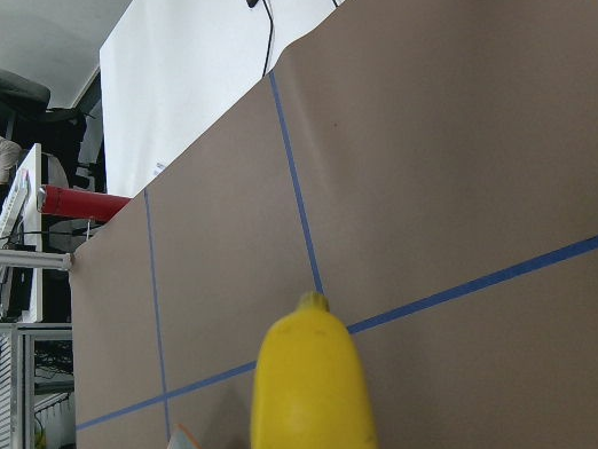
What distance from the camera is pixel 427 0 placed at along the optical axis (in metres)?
0.588

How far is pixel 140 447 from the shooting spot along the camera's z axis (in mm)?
941

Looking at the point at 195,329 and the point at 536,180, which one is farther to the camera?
the point at 195,329

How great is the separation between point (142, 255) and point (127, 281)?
77mm

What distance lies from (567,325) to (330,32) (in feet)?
1.494

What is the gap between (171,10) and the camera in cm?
127.8

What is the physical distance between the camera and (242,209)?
798mm

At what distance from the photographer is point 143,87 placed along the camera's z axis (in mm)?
1346

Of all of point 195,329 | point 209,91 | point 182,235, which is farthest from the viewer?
point 209,91

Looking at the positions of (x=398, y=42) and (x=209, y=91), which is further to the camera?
(x=209, y=91)

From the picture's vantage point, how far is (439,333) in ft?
1.757

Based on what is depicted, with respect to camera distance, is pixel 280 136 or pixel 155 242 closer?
pixel 280 136

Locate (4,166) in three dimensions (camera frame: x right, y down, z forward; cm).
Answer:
(-124.9, -24.5, 217.7)

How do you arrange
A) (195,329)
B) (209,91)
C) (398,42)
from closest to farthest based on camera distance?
(398,42), (195,329), (209,91)

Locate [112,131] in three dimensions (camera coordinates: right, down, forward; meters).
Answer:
(-0.523, -0.262, 1.457)

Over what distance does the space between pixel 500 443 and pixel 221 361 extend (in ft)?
1.406

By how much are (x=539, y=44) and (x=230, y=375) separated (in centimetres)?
57.5

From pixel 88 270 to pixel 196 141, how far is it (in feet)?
1.597

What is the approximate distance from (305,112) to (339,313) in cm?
27.4

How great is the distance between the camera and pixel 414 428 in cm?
54.6

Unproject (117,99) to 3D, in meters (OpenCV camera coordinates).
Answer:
(-0.513, -0.354, 1.462)

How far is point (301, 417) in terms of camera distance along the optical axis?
0.151 metres

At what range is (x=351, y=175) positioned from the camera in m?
0.644
